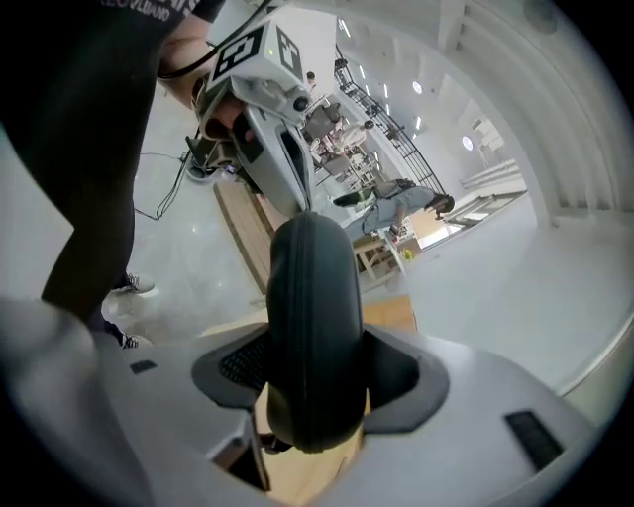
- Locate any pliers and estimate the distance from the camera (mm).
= Not in the image
- Find the depth of the surface at (397, 146). In mm, please. Leave out the unit.
= 4258
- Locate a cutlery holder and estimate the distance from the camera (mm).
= Cutlery holder not found
